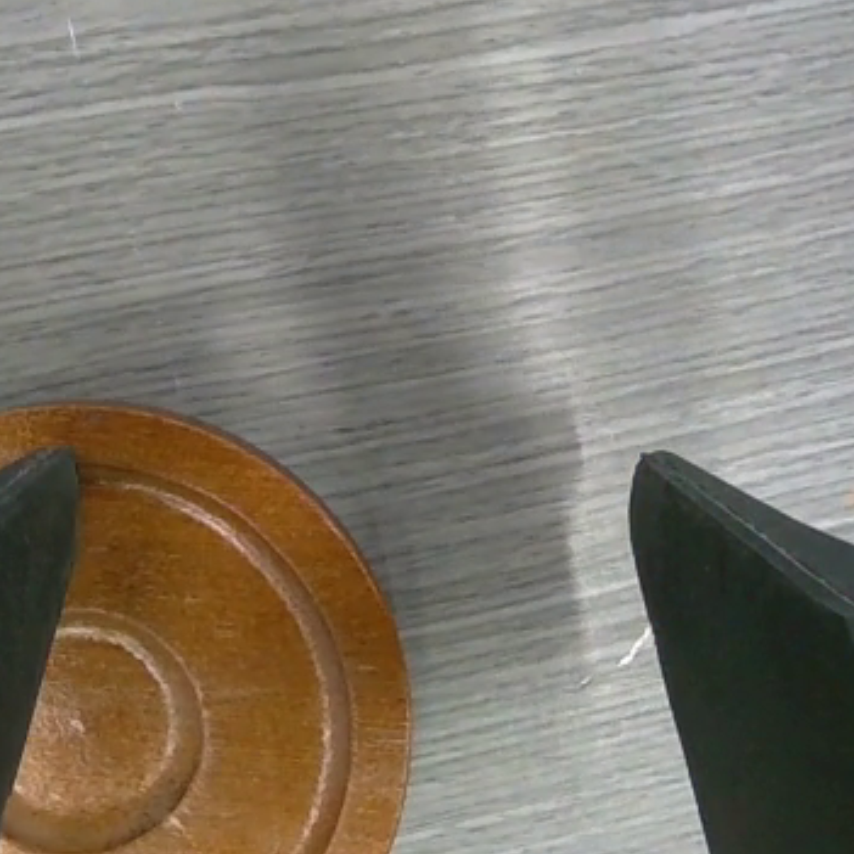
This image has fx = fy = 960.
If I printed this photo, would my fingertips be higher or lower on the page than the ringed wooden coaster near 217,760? higher
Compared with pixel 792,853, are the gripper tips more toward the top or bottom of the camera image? top
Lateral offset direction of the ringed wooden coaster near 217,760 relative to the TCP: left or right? left
